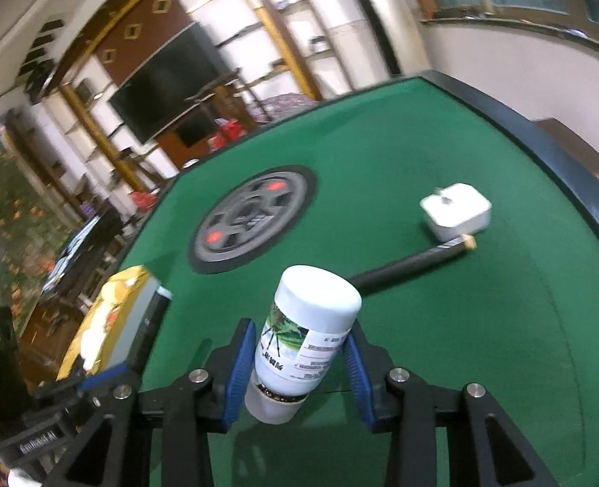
Distance of the white pill bottle at x=307, y=330 from camera < 7 inches? Return a boolean.
True

Distance of the spot at pixel x=340, y=478 from camera < 7.4 inches? Return a boolean.
True

Distance of the spot at pixel x=224, y=186 from camera < 10 inches? Return a boolean.
False

Distance of the spot at pixel x=205, y=98 from camera < 50 inches? Return a boolean.
False

